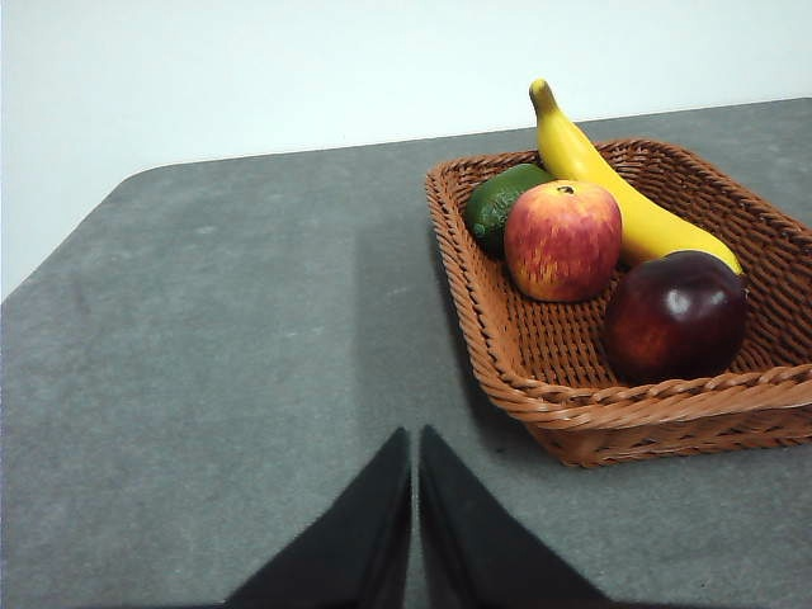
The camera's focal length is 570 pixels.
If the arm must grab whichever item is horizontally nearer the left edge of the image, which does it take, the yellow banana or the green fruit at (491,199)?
the green fruit
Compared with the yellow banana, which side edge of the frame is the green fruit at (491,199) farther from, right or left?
right
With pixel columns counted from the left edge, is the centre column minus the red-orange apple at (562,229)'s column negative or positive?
negative
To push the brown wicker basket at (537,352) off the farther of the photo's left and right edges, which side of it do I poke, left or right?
right
